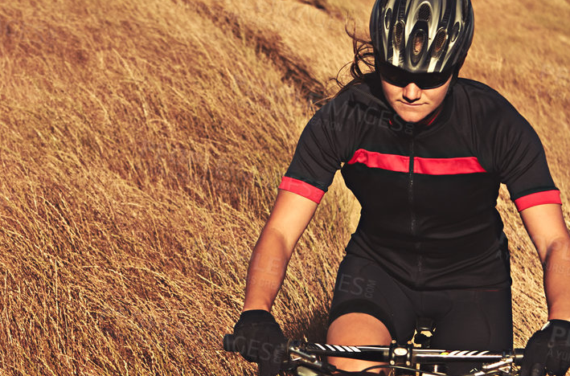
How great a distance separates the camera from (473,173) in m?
2.76

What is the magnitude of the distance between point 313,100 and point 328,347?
18.4 feet

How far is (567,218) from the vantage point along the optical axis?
6115 millimetres

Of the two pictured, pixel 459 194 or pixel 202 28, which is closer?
pixel 459 194

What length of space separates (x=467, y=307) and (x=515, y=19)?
1672 cm

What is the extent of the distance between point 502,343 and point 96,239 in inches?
81.9

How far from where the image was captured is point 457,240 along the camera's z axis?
2.87m

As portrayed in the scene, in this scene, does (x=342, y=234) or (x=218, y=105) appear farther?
(x=218, y=105)

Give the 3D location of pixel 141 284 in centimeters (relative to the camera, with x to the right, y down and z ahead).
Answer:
(-67, 45, 375)

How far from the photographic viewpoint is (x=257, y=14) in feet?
35.9

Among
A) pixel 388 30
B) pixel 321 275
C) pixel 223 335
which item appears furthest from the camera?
pixel 321 275

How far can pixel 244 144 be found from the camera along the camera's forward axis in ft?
19.3

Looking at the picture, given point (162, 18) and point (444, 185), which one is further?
point (162, 18)

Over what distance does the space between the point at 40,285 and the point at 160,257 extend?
0.66 meters

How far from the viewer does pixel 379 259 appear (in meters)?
2.95

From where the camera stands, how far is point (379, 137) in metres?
2.76

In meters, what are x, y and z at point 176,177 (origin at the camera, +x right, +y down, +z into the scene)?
(-0.68, -0.07, 5.07)

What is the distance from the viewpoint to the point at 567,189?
674 cm

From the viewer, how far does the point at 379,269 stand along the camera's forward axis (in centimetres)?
293

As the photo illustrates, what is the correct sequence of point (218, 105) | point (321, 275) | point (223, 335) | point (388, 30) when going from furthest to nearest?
1. point (218, 105)
2. point (321, 275)
3. point (223, 335)
4. point (388, 30)

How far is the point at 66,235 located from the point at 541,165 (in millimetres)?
2337

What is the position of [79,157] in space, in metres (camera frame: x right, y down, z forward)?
(-1.28, -0.19, 5.00)

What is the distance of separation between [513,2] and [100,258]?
18243 mm
